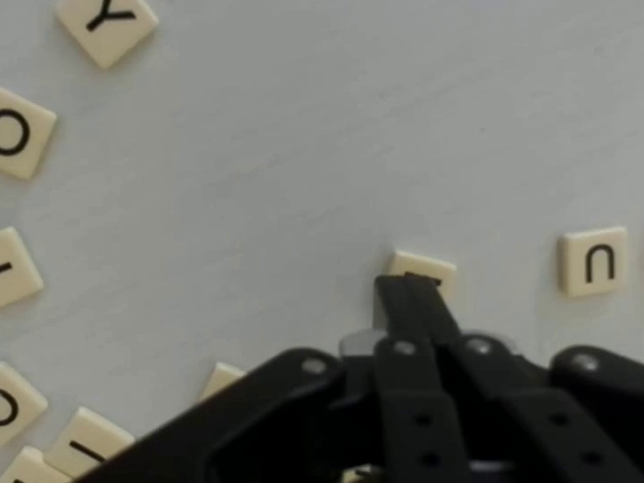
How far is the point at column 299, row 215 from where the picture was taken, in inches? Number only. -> 7.1
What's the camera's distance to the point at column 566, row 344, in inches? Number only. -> 8.1
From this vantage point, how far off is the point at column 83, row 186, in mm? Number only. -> 168
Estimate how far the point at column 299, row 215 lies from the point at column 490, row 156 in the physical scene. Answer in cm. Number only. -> 5.6
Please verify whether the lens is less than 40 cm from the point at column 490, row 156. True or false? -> true
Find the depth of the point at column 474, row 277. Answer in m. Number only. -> 0.194
